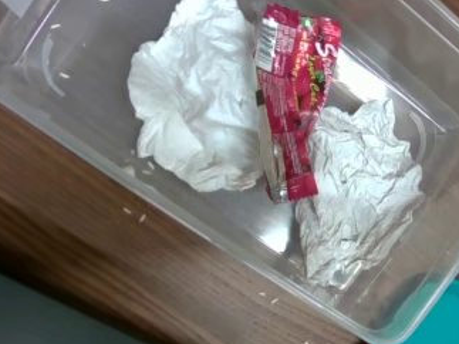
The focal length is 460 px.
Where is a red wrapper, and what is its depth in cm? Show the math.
Location: (297, 47)
Endpoints: (274, 199), (302, 15)
Span in pixels = √((302 − 274)² + (199 − 15)²) = 186 px
Physical span ≈ 13.3 cm
Distance from the camera = focal length × physical span ÷ span in pixels = 460 × 13.3 ÷ 186 = 32.9 cm
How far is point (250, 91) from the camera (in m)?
0.323
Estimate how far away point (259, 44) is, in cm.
31.6
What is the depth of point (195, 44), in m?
0.320
